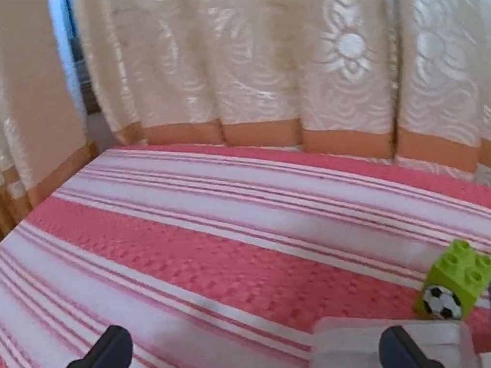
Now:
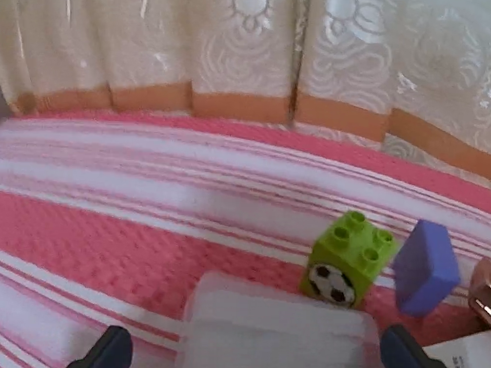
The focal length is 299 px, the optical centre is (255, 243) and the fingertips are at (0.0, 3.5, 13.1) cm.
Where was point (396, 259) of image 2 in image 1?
out of view
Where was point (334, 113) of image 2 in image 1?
[432, 147]
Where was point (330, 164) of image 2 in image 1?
[432, 196]
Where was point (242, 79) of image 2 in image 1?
[348, 117]
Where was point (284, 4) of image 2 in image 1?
[380, 45]
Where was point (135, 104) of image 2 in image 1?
[246, 139]
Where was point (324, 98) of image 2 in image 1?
[422, 134]
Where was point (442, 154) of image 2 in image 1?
out of view
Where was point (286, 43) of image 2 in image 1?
[385, 83]
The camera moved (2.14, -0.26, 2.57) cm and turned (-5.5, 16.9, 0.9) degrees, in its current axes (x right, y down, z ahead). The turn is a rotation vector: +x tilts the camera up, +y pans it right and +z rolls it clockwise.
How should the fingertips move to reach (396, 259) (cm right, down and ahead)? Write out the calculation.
Same point in image 1: out of view, so can't triangulate
Depth by eye ≈ 16.5 cm
Right of the camera ≈ 8.5 cm
Down from the camera ≈ 0.9 cm
From the fingertips = (right, down, depth) − fingertips = (8.5, 0.9, 16.5) − (0.0, 3.5, 13.1) = (8.5, -2.6, 3.4) cm
Between the fingers? no
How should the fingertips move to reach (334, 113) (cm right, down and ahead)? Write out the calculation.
Same point in image 1: (432, 147)
Lens distortion: too large to triangulate
Depth by eye ≈ 24.5 cm
Right of the camera ≈ 7.2 cm
Down from the camera ≈ -11.8 cm
From the fingertips = (right, down, depth) − fingertips = (7.2, -11.8, 24.5) − (0.0, 3.5, 13.1) = (7.2, -15.3, 11.4) cm
Between the fingers? no
